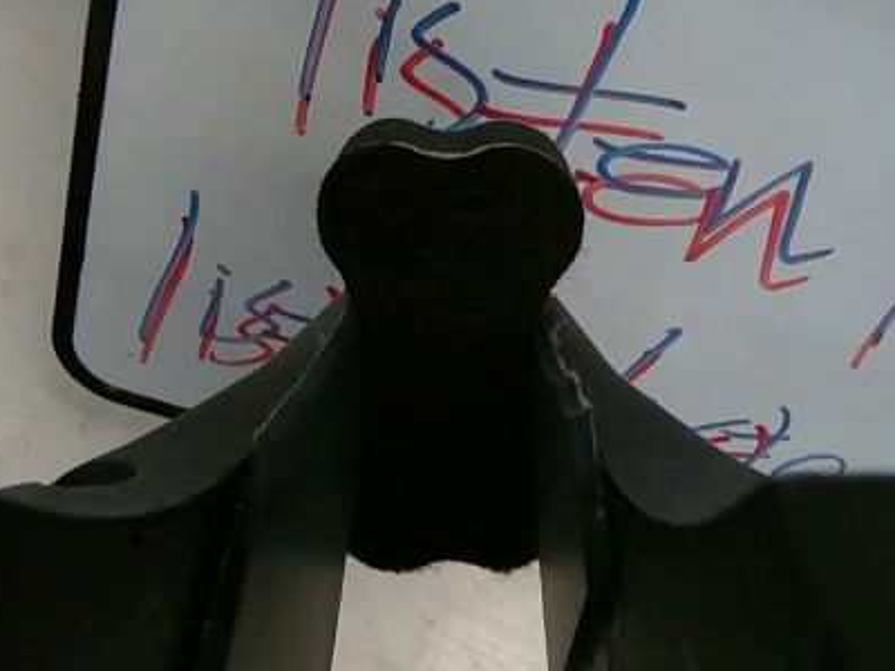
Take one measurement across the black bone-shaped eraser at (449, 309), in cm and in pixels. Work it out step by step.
Real span ≈ 6.9 cm
Opposite edges: (449, 130), (449, 560)
Span in the image = 560 − 130 = 430 px
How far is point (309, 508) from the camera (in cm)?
9.4
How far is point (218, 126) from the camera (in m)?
0.213
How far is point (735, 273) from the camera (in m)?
0.224
